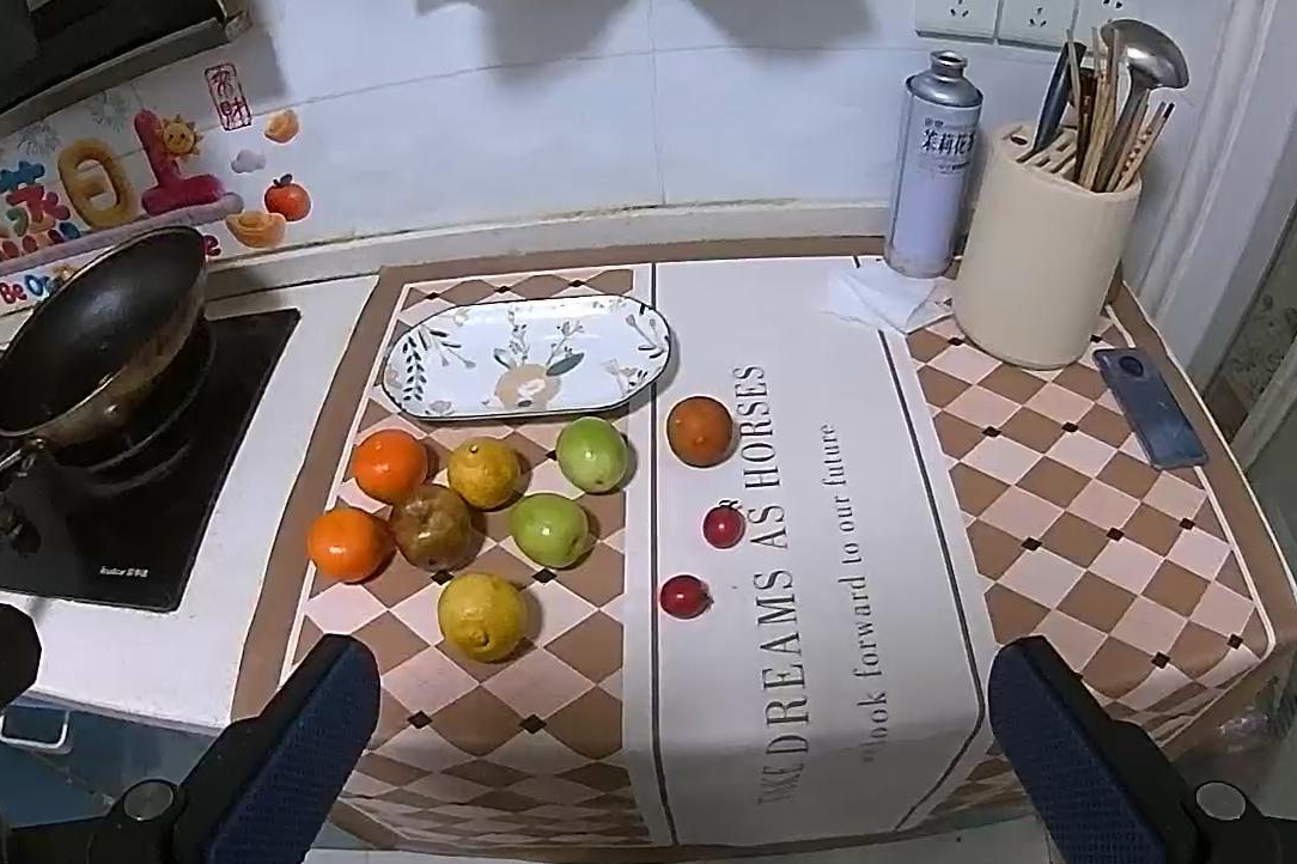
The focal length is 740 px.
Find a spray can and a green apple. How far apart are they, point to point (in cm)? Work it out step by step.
Spray can: at (942, 105), depth ≈ 61.9 cm
Green apple: at (550, 527), depth ≈ 53.0 cm
Offset across the image ≈ 50.7 cm
Depth offset = 61.9 − 53.0 = 8.9 cm
Distance = √(offset across the image² + depth offset²) = √(50.7² + 8.9²) = 51.5 cm
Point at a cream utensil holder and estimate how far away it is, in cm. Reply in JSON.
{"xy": [1048, 241], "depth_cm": 57.1}
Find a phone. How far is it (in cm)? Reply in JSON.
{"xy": [1142, 391], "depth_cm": 63.1}
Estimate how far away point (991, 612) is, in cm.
50.3
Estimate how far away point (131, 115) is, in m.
0.628
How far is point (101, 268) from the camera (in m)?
0.664
